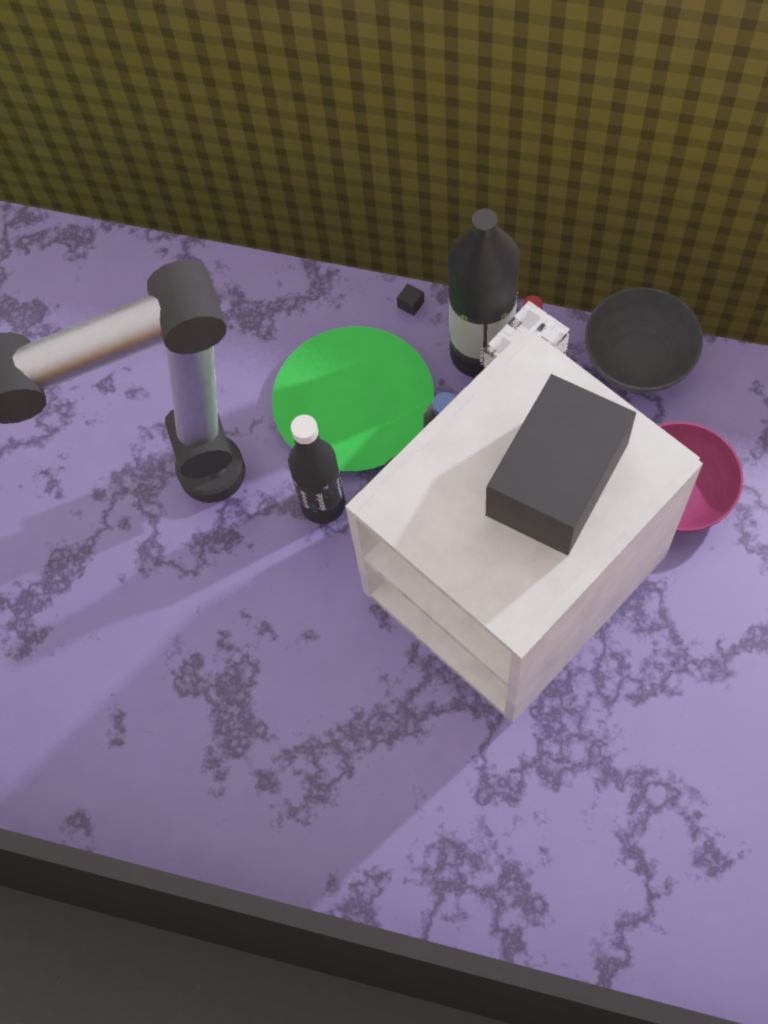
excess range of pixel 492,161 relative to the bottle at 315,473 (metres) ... 0.44
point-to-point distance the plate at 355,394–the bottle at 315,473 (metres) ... 0.24
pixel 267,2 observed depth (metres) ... 1.86
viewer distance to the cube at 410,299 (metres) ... 1.85
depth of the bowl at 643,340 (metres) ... 1.83
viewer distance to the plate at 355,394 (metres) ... 1.82
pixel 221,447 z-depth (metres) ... 1.66
